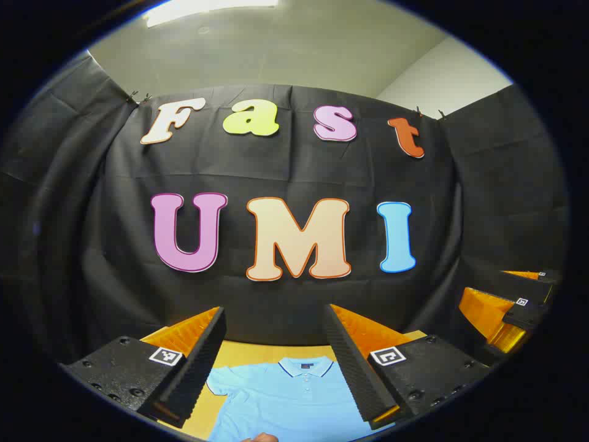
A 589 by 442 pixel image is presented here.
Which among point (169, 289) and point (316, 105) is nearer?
point (169, 289)

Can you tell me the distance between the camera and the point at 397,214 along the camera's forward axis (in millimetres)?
640

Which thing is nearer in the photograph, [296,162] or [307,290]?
[307,290]

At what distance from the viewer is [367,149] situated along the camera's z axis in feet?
2.321

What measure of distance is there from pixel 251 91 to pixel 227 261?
0.909m

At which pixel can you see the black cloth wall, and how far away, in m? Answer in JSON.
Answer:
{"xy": [278, 172], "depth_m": 0.674}

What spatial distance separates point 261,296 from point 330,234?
1.043 feet

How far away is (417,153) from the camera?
0.689 metres

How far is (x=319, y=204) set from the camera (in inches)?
25.32

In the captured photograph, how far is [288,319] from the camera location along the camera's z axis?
584mm

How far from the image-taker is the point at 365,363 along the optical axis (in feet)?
0.207

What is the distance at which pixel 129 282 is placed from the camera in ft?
1.749

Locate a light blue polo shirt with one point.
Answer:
[287,396]

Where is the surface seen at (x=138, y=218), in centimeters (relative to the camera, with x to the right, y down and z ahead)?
(-58.5, -1.5, 57.2)

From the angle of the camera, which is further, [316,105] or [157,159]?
[316,105]

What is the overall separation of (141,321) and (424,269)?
3.734 ft

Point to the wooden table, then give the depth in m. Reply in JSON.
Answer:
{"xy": [247, 355], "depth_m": 0.491}

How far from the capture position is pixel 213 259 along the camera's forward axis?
57.7 cm

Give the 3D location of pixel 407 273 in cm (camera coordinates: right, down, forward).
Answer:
(41.2, 21.0, 60.0)

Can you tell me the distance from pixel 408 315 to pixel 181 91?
1.680 meters
